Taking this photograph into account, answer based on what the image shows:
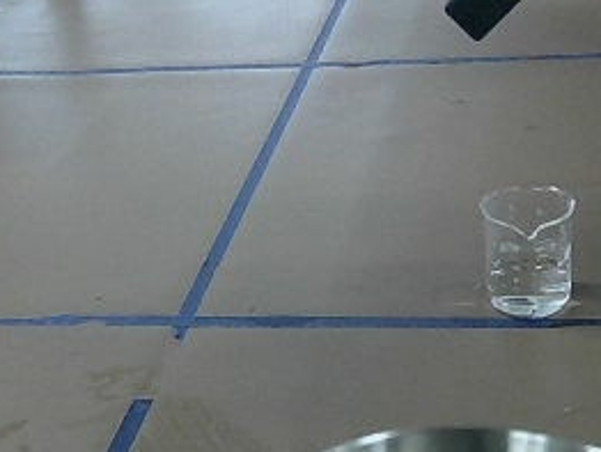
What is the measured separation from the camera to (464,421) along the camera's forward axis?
1.638ft

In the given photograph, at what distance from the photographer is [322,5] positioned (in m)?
1.091

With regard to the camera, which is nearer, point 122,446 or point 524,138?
point 122,446

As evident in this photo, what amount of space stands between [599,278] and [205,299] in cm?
22.7

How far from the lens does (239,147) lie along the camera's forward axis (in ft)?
2.650

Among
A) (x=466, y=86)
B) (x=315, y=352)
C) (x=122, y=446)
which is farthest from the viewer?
(x=466, y=86)

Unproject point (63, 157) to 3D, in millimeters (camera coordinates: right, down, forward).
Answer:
(-178, -51, 830)

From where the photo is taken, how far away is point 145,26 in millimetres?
1096

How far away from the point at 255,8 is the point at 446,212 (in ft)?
1.632

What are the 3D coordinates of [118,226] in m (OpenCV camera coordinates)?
(-0.120, 0.001, 0.720)

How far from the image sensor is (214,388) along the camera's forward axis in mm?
547

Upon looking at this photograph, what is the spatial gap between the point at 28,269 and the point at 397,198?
240mm

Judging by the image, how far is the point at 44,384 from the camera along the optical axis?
0.569 metres

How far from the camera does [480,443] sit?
0.228 meters

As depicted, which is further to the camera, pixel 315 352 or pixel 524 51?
pixel 524 51

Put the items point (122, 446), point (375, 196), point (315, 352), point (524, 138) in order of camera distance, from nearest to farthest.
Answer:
point (122, 446) < point (315, 352) < point (375, 196) < point (524, 138)

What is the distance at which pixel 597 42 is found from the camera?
0.920m

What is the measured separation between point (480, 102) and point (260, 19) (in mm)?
315

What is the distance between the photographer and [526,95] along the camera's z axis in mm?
836

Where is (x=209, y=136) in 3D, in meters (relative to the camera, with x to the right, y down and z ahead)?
(-0.069, -0.068, 0.835)

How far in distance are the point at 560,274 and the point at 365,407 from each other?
13.8cm

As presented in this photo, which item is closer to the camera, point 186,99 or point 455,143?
point 455,143

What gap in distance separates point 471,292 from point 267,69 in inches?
16.19
